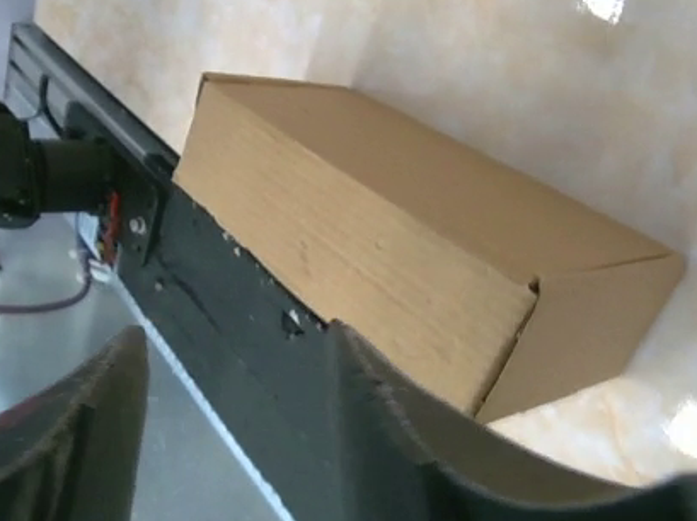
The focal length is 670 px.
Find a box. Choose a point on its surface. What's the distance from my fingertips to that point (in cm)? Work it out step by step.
Where the fingertips would meet: at (237, 336), depth ≈ 14.9 cm
Box: at (505, 295), depth ≈ 18.0 cm
Forward = object depth − fingertip depth = 18.0 − 14.9 = 3.1 cm
Right of the fingertips ≈ 7.2 cm
Down from the fingertips ≈ -0.7 cm
Distance = √(forward² + right² + down²) = √(3.1² + 7.2² + (-0.7)²) = 7.9 cm
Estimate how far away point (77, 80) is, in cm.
63.0
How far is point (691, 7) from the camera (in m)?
0.219
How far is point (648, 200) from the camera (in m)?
0.234
